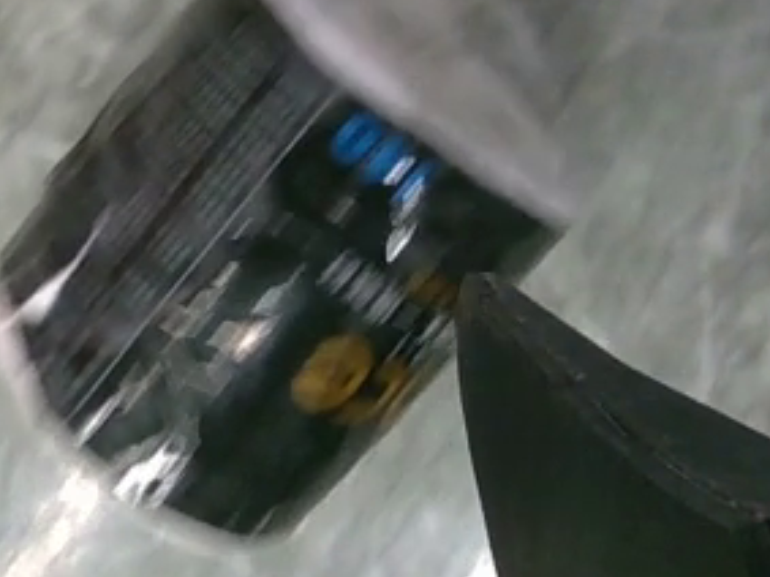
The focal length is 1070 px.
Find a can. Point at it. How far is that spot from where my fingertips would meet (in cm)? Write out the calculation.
Where the fingertips would meet: at (210, 301), depth: about 14.9 cm
Can: at (232, 276), depth: about 20.8 cm
Forward = object depth - fingertip depth = 20.8 - 14.9 = 5.9 cm
Right of the fingertips: about 0.2 cm
Down from the fingertips: about 0.3 cm
Total distance = sqrt(forward^2 + right^2 + down^2) = sqrt(5.9^2 + 0.2^2 + 0.3^2) = 5.9 cm
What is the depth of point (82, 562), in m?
0.33
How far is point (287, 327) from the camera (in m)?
0.21
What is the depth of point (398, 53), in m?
0.21
